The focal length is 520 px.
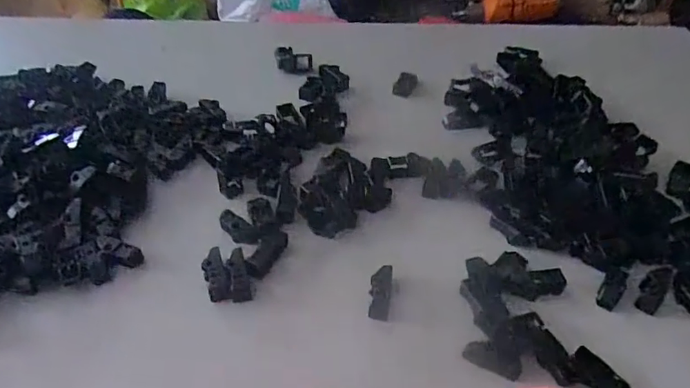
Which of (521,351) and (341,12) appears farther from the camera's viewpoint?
(341,12)

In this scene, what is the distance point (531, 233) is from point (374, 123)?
23.3 cm

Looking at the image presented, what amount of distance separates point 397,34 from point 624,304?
1.708 ft

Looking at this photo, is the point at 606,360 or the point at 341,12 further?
the point at 341,12

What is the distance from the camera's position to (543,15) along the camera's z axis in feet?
5.711

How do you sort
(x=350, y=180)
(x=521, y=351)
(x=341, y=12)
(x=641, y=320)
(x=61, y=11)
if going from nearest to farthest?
1. (x=521, y=351)
2. (x=641, y=320)
3. (x=350, y=180)
4. (x=341, y=12)
5. (x=61, y=11)

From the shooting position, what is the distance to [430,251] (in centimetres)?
52.9

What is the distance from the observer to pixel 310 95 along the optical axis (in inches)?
27.00

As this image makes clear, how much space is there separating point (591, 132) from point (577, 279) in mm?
214

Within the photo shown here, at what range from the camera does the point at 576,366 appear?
42.1 cm

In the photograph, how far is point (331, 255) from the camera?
1.693 ft

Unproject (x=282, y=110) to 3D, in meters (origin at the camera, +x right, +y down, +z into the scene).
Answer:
(-0.077, -0.104, 0.643)

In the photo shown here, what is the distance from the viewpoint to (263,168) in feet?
1.903

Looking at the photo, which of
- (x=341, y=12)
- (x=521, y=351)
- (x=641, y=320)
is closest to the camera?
(x=521, y=351)

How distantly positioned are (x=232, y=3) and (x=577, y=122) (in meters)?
1.103

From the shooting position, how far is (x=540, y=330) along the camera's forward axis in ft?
1.450

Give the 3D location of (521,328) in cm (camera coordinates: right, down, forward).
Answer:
(15.0, 11.4, 44.0)

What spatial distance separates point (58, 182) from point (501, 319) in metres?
0.438

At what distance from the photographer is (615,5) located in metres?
1.735

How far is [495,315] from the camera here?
44.2cm

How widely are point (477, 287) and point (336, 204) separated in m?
0.162

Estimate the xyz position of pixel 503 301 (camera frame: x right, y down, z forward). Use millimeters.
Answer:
(138, 94, 452)

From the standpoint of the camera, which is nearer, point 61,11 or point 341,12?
point 341,12
